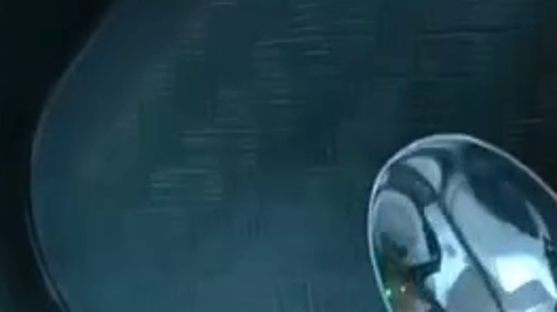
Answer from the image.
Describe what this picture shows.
A shiny, rounded metallic object with bright reflections appears at the lower right, against a large dark bluish surface with a curved edge and faint light streaks.
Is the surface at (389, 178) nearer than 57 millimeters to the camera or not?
No.
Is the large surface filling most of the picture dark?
Yes, the large surface is dark.
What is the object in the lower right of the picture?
It is a shiny, rounded silver object that looks like the bowl of a spoon.
